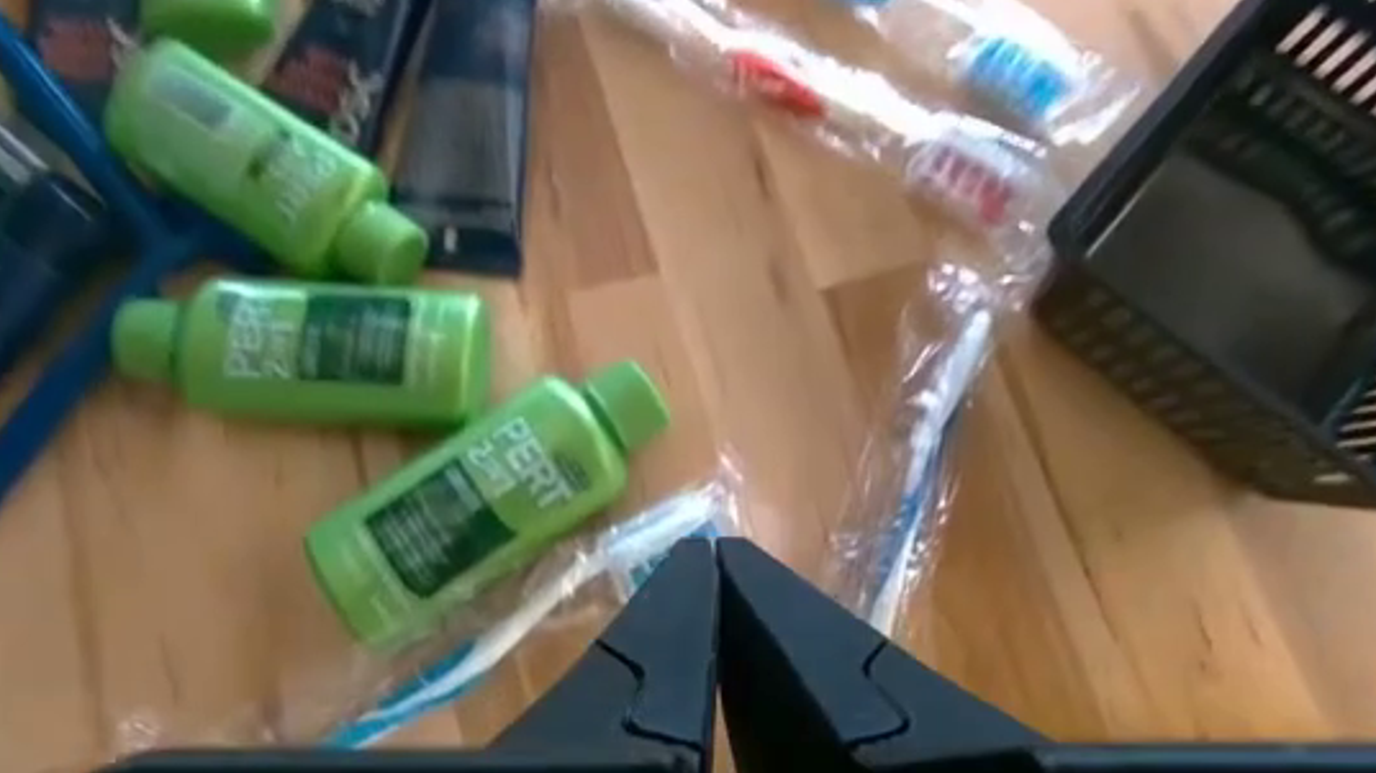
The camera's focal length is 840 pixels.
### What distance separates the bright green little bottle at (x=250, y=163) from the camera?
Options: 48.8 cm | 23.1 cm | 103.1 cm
23.1 cm

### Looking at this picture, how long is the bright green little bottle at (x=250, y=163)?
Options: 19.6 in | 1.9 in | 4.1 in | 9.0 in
4.1 in

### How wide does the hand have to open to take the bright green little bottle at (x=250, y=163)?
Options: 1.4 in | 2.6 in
1.4 in

